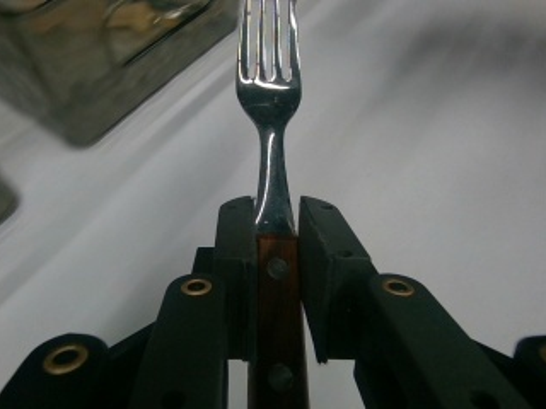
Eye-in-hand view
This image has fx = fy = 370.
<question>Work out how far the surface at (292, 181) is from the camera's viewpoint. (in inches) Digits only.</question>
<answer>7.8</answer>
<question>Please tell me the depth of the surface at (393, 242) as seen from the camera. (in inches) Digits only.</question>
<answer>7.4</answer>
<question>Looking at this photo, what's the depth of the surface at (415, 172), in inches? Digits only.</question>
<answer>8.4</answer>
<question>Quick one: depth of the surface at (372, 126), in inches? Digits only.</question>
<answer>9.0</answer>
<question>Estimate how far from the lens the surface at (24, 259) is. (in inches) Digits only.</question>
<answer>6.1</answer>
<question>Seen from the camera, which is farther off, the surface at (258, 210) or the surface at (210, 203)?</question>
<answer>surface at (210, 203)</answer>
